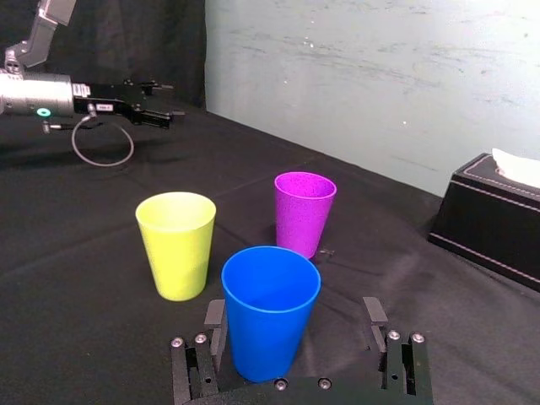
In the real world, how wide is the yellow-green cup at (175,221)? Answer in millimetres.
approximately 52 mm
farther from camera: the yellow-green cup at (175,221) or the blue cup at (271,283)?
the yellow-green cup
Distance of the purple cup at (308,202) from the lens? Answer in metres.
approximately 0.31 m
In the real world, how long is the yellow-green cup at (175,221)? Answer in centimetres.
approximately 10 cm
